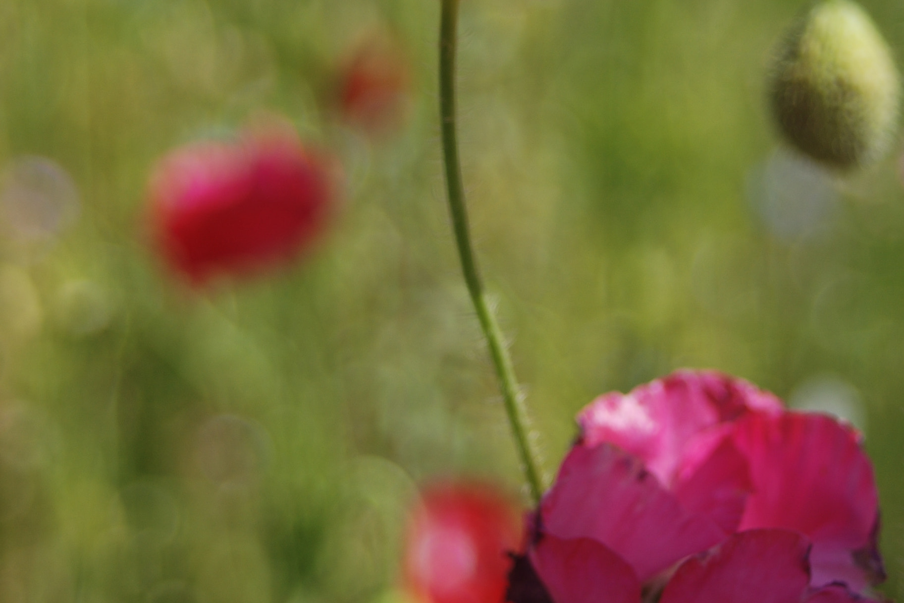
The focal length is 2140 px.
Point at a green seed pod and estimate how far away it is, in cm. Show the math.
Pixel: (836, 85)
Edge pixels: (828, 0), (842, 167)
Size in the image = sqrt((842 - 828)^2 + (167 - 0)^2) = 168 px
Real size: about 2.2 cm
Depth = focal length * real size / size in the image = 2140 * 2.2 / 168 = 28.0 cm
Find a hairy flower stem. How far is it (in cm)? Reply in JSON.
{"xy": [467, 252], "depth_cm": 23.4}
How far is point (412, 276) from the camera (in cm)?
61.3
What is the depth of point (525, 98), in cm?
69.0
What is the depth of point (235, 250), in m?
0.435
